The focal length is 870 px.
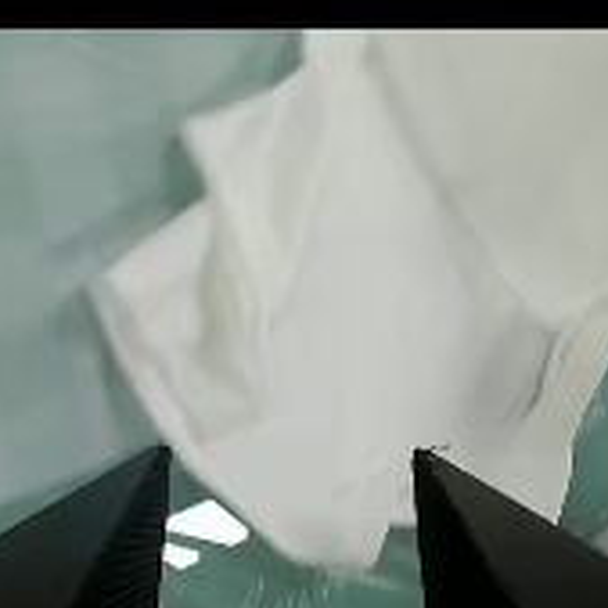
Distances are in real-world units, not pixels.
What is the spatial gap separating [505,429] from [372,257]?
0.205 meters

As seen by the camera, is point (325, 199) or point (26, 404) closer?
point (26, 404)

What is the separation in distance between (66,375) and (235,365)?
0.096 metres

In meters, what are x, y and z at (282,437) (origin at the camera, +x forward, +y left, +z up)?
(0.471, 0.012, -0.073)

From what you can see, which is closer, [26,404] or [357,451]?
[26,404]

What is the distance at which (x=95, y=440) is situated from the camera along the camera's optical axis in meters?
0.387

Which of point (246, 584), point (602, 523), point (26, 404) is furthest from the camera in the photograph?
point (602, 523)

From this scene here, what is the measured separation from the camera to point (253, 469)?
0.459 metres

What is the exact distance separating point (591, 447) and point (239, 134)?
1.511 feet

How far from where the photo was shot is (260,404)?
0.457m

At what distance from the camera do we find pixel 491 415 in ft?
2.030

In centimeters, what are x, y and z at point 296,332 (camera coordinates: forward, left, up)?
(47.1, 0.4, -1.6)

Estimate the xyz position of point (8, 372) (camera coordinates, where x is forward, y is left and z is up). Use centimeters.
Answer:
(35.5, 12.1, -2.8)

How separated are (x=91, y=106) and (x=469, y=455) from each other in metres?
0.365

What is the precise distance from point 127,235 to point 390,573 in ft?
0.977

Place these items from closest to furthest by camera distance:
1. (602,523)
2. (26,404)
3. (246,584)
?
1. (26,404)
2. (246,584)
3. (602,523)

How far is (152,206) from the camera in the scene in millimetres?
400

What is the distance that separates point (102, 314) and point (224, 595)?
0.566 feet

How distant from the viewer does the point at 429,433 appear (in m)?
0.568

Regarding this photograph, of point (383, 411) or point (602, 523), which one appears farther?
point (602, 523)

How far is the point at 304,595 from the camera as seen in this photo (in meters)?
0.498

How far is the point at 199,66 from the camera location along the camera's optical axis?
16.35 inches

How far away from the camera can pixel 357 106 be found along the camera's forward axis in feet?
1.624
